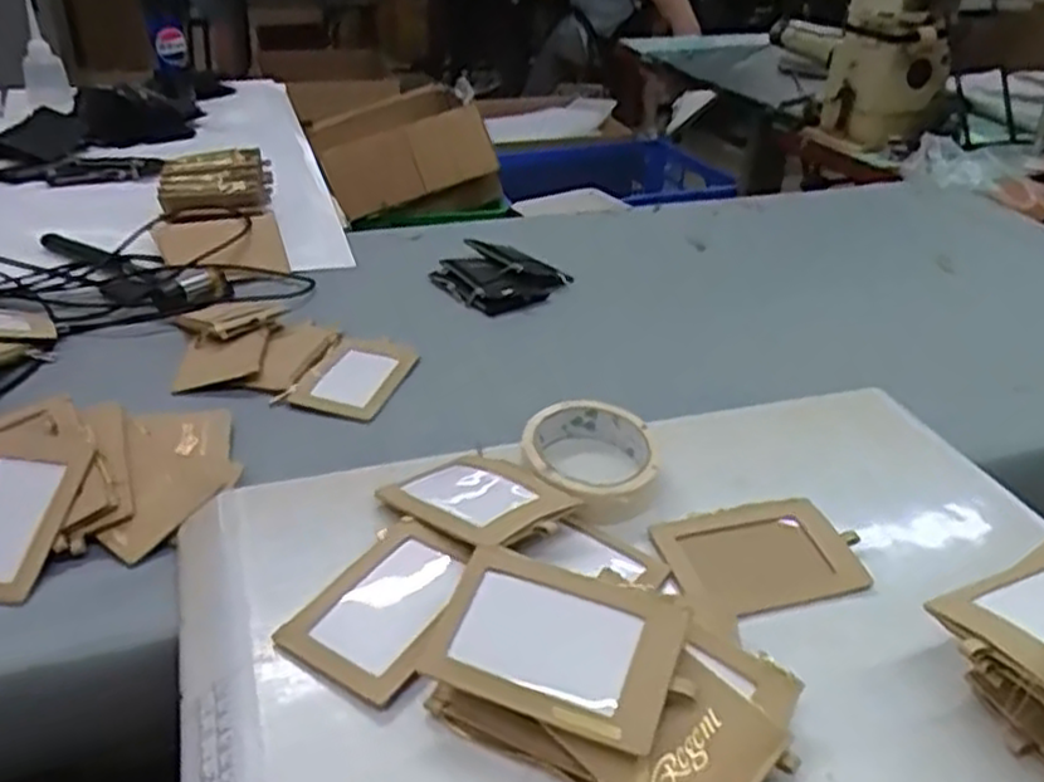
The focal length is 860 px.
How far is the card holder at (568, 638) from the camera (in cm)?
40.6
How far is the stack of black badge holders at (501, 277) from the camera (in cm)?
95.3
